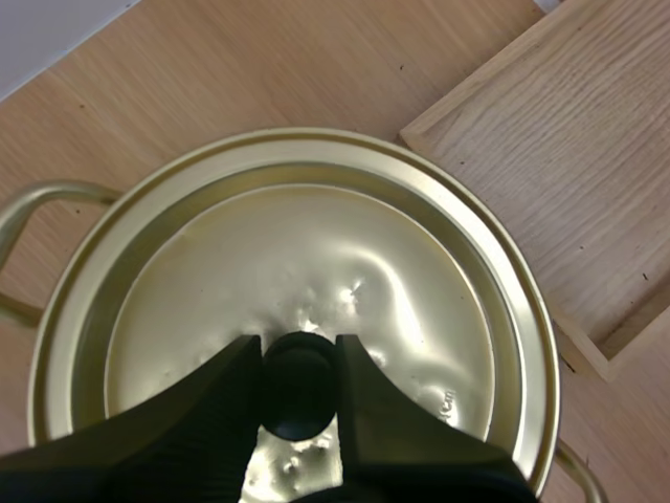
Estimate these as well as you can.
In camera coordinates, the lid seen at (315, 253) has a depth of 5.7 inches.
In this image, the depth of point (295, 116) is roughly 8.7 inches.
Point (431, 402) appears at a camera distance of 5.6 inches.
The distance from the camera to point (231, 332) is 5.6 inches.
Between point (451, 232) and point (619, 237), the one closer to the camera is point (451, 232).
